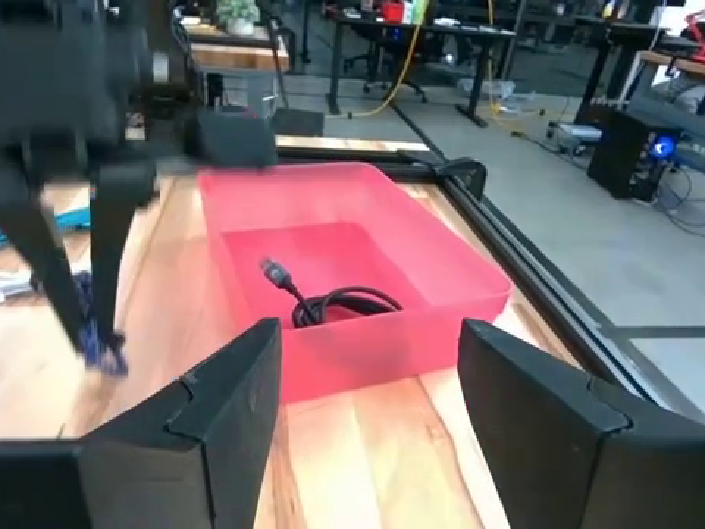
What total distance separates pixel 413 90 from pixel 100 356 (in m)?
5.361

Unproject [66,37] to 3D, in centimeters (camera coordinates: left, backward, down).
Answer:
(9.9, -16.1, -7.8)

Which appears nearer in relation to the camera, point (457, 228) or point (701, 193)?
point (457, 228)

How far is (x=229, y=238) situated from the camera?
1.580 ft

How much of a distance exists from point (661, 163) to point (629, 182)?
0.679 feet

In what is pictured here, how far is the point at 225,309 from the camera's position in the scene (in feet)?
1.264

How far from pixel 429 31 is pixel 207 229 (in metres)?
4.418

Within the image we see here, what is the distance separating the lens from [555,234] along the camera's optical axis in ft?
8.340

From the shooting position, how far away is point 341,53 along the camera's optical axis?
468.2cm

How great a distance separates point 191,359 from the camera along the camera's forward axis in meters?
0.333

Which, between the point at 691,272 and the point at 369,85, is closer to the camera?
the point at 691,272

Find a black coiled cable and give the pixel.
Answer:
(323,303)

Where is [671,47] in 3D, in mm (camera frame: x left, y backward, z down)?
(-2179, -3335, -1479)

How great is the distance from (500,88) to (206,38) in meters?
4.136

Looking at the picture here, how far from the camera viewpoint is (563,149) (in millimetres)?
3845

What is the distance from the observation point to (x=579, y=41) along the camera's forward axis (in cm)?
466.3

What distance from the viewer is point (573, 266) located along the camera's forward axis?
2258mm

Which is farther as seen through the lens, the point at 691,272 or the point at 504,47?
the point at 504,47
